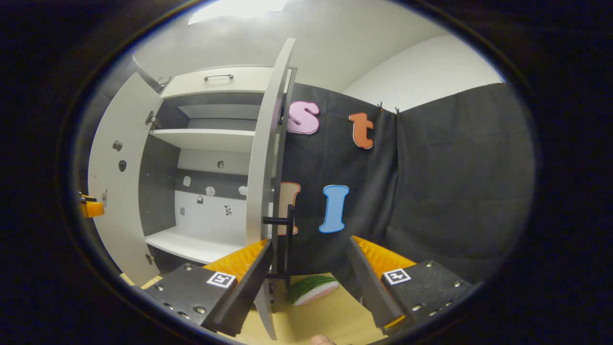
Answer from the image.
What distance separates the green-and-pink watermelon slice toy near column 311, row 290 from the camera? Roughly is fine.
=> 0.57 meters
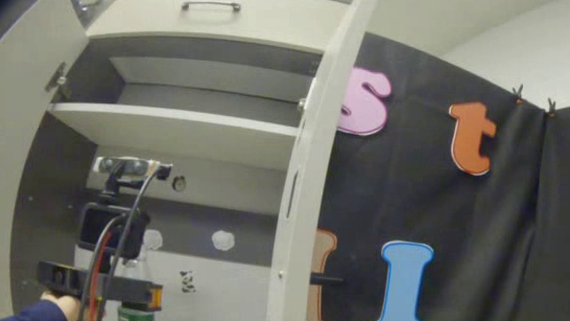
What distance separates the surface at column 462, row 239 from the camera? Roughly is fine.
=> 0.77 meters
